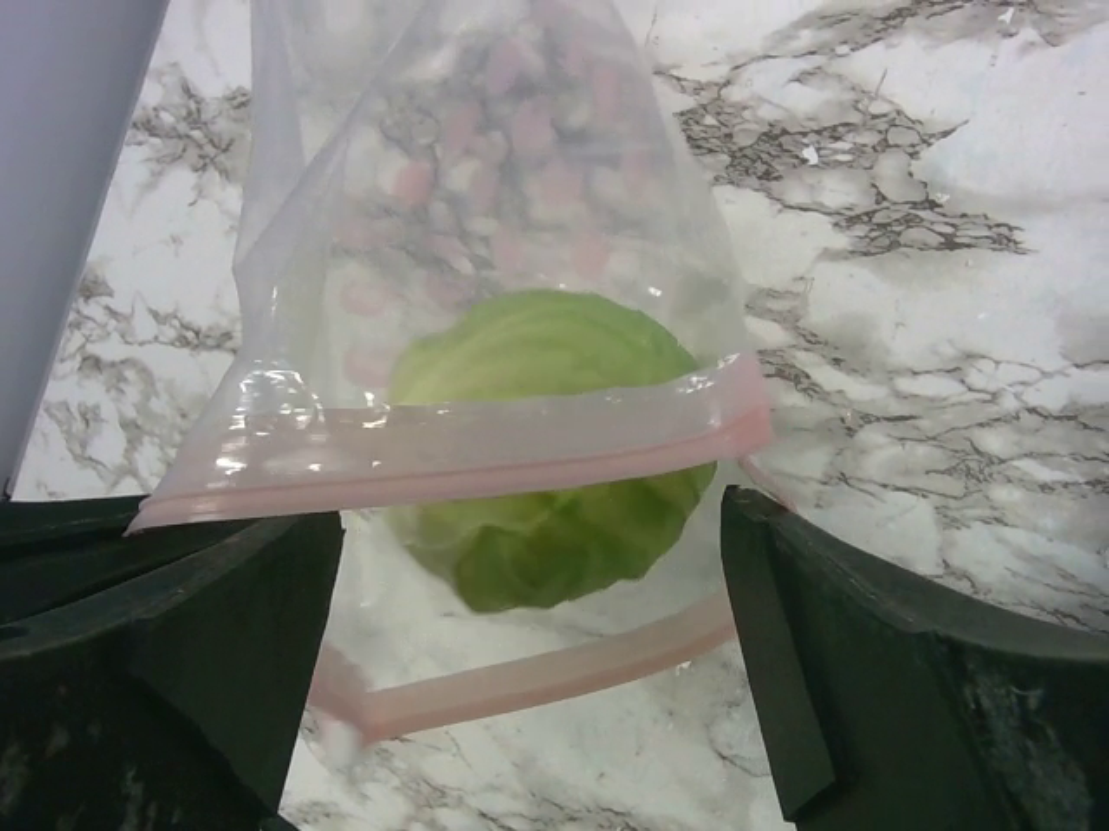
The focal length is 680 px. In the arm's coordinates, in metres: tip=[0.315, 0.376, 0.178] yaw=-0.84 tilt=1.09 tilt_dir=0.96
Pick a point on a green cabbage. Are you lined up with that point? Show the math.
Green cabbage: pixel (529, 549)
Spot straight below the gripper: (533, 509)
Error right in the picture ≈ -0.008 m
Error up in the picture ≈ -0.009 m
Picture right, in the arm's axes = (cos(yaw), sin(yaw)) = (cos(-0.84), sin(-0.84)) = (0.667, -0.745)
Picture up, in the arm's axes = (-sin(yaw), cos(yaw)) = (0.745, 0.667)
Move = error right * picture right + error up * picture up = -0.008 * (0.667, -0.745) + (-0.009) * (0.745, 0.667) = (-0.012, 0.000) m
Target = tip + move = (0.315, 0.376) + (-0.012, 0.000) = (0.303, 0.376) m
Length of the move = sqrt((-0.012)^2 + 0.000^2) = 0.012 m
Lined up (within 0.02 m)? 0.012 < 0.02, so yes
